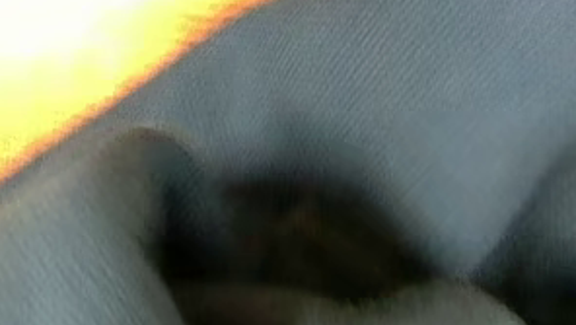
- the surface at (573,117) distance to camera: 100 mm.
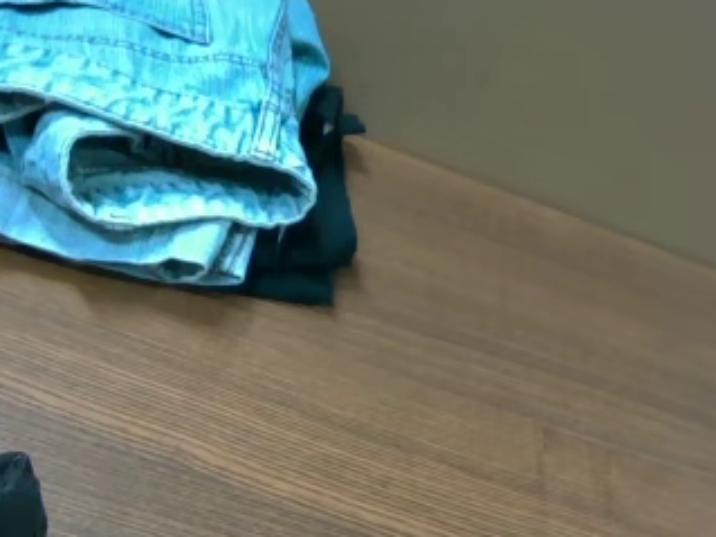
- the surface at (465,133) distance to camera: 602 mm.
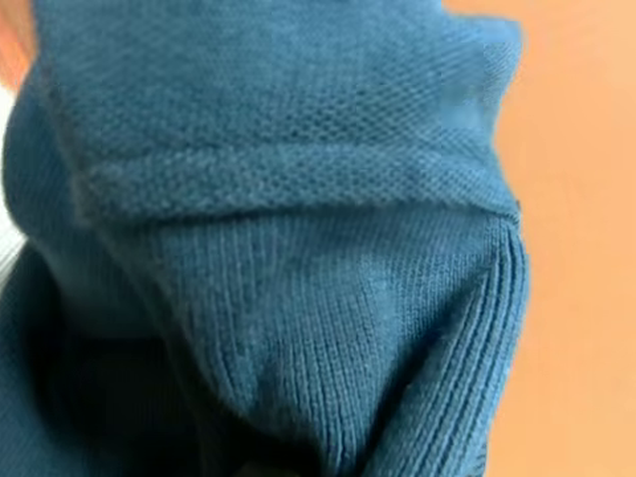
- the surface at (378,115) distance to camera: 75 mm.
